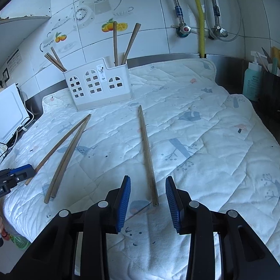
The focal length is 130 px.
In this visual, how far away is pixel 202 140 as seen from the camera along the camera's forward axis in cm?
18.4

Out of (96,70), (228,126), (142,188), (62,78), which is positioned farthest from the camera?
(62,78)

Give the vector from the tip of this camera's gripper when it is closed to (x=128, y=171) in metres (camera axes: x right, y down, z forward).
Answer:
(-0.024, -0.002, 0.040)

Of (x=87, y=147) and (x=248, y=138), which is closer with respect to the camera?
(x=248, y=138)

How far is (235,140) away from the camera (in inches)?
6.64

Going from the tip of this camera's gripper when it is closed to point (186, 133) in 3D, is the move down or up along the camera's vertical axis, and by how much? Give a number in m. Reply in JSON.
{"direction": "up", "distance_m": 0.054}

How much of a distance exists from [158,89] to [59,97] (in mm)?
450

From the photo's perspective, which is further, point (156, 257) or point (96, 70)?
point (96, 70)

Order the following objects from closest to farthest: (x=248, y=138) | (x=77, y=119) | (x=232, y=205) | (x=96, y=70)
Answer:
(x=232, y=205), (x=248, y=138), (x=96, y=70), (x=77, y=119)

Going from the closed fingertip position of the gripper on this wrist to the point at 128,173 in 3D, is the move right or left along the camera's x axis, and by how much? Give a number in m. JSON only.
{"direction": "left", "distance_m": 0.023}

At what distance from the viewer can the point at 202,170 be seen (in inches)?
5.60

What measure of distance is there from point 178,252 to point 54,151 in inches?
11.05

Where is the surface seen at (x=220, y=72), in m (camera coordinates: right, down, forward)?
(0.303, -0.263, 0.392)

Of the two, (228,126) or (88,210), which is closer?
(88,210)

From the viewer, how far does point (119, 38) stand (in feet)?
1.267

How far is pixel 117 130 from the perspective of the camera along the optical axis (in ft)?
0.822

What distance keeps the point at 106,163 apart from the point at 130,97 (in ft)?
0.808

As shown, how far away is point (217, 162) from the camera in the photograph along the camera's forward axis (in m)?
0.147

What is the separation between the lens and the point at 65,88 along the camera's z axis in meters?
0.491

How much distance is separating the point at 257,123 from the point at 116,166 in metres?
0.283

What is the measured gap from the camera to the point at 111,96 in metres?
0.364

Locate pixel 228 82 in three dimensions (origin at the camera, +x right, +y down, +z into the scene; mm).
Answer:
(344, -233, 406)

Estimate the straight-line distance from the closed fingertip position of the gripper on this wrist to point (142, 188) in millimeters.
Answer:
21

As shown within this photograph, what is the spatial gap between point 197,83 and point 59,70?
0.594m

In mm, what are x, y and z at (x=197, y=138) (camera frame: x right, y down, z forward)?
(88, -2, 189)

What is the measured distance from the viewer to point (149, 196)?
13.3 centimetres

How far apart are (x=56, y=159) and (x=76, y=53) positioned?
45.9 centimetres
